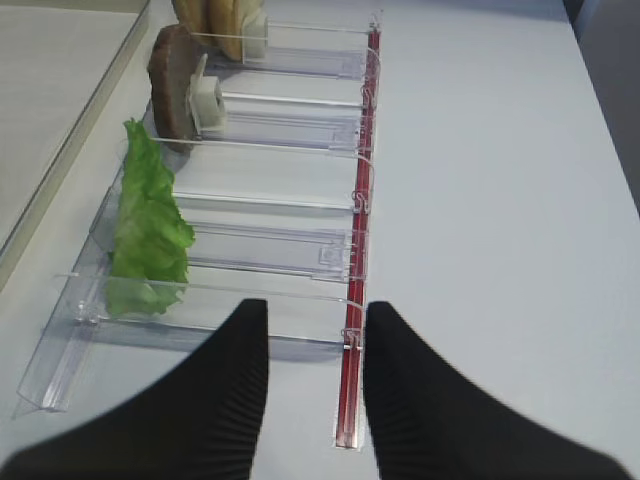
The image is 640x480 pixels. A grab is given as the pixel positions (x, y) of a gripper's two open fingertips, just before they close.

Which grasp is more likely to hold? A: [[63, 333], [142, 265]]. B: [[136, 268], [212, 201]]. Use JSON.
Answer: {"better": "B", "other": "finger_hits_object"}

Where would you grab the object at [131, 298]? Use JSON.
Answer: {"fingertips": [[102, 230], [206, 185]]}

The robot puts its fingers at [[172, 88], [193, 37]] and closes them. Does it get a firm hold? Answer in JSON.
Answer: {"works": false, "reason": "finger_hits_object"}

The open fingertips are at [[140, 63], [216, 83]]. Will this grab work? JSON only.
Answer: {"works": true}

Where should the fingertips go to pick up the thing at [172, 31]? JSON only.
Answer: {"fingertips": [[142, 75], [212, 74]]}

